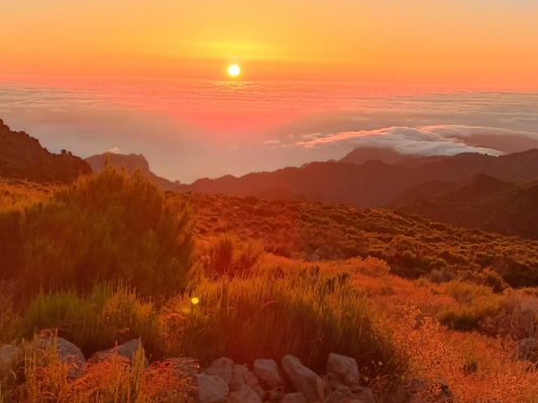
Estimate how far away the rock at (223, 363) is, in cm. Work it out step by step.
Opposite edges: (211, 363), (234, 363)
Actual size ≈ 25.1 cm
Size in pixels = 234 − 211 = 23 px
Focal length ≈ 450 px
Distance from the camera = focal length × actual size ÷ size in pixels = 450 × 25.1 ÷ 23 = 491.1 cm
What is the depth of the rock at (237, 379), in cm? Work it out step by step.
Opposite edges: (239, 364), (236, 390)
Actual size ≈ 26.6 cm
Size in pixels = √((239 − 236)² + (390 − 364)²) = 26 px
Distance from the camera = focal length × actual size ÷ size in pixels = 450 × 26.6 ÷ 26 = 460.4 cm
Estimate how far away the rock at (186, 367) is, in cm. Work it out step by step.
Opposite edges: (171, 366), (198, 366)
Actual size ≈ 26.3 cm
Size in pixels = 198 − 171 = 27 px
Distance from the camera = focal length × actual size ÷ size in pixels = 450 × 26.3 ÷ 27 = 438.3 cm
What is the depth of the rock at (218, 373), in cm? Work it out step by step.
Opposite edges: (205, 369), (230, 381)
Actual size ≈ 28.4 cm
Size in pixels = √((230 − 205)² + (381 − 369)²) = 28 px
Distance from the camera = focal length × actual size ÷ size in pixels = 450 × 28.4 ÷ 28 = 456.4 cm
